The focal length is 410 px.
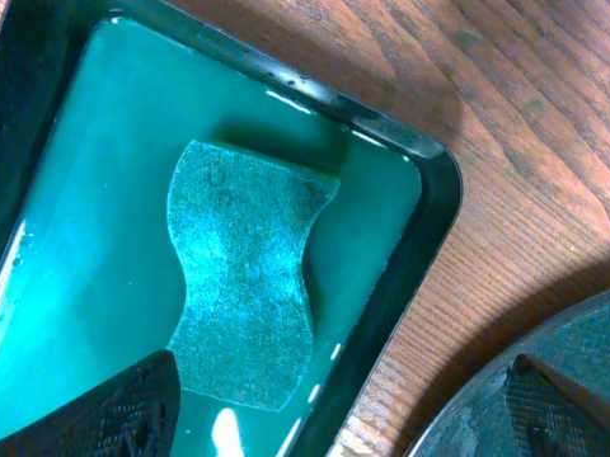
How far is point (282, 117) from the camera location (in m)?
0.20

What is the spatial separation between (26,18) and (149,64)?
0.05 meters

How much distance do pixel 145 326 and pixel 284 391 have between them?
8.0cm

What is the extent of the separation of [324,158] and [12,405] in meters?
0.21

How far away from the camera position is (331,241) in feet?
0.68

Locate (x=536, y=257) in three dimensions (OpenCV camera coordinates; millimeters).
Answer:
(124, 15, 209)

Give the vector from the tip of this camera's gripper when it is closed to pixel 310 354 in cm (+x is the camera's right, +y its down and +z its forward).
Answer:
(-0.5, 2.7, 10.5)

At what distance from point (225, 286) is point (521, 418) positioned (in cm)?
13.3

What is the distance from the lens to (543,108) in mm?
198

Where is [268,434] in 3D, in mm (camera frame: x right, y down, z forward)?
(-19, 112, 225)

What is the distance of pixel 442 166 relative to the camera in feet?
0.57

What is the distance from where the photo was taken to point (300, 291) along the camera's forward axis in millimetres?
193

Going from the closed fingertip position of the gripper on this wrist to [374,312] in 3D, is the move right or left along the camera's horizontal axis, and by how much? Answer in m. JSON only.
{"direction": "right", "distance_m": 0.027}

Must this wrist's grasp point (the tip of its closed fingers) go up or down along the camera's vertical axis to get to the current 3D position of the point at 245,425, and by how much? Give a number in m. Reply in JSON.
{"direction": "down", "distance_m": 0.072}

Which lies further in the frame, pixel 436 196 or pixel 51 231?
pixel 51 231

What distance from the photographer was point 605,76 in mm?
194

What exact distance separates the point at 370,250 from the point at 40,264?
0.535 feet

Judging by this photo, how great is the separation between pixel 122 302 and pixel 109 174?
0.06 metres

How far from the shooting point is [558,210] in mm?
205

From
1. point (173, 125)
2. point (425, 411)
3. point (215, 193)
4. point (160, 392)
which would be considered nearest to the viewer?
point (160, 392)

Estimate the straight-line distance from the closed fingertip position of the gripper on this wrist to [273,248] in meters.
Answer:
0.10

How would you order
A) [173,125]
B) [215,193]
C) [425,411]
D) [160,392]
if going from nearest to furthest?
1. [160,392]
2. [215,193]
3. [173,125]
4. [425,411]

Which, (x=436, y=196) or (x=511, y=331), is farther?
(x=511, y=331)

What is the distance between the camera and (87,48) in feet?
0.64

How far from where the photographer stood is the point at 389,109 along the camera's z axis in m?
0.20

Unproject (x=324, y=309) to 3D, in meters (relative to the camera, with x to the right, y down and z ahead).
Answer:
(0.011, 0.042, 0.214)

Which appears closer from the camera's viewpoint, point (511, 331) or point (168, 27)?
point (168, 27)
